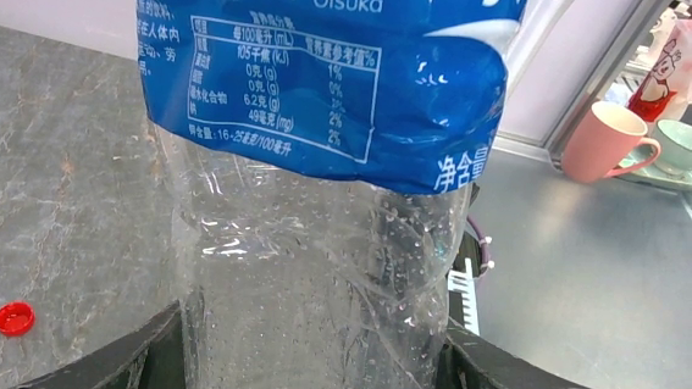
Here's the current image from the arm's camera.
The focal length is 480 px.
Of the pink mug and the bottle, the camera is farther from the pink mug.
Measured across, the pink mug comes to 11.6 centimeters.
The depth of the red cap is 42.2 centimeters.
